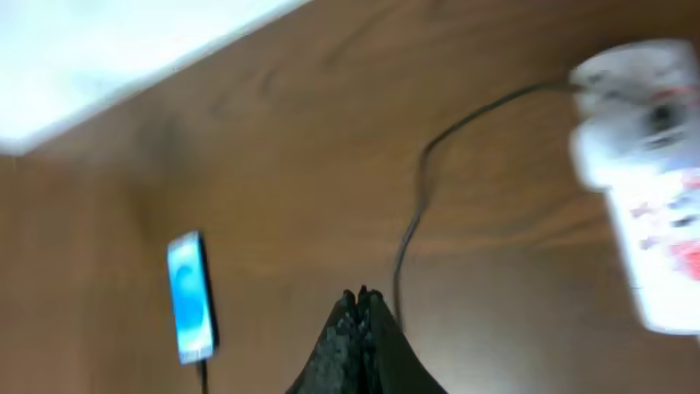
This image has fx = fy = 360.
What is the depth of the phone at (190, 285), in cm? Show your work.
True size: about 17.4 cm
Edges: (184, 236), (200, 361)
Apparent size = sqrt((200 - 184)^2 + (361 - 236)^2) = 126 px
Depth = focal length * true size / apparent size = 360 * 17.4 / 126 = 49.7 cm
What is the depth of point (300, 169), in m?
0.435
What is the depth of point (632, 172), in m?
0.230
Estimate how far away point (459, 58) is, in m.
0.355
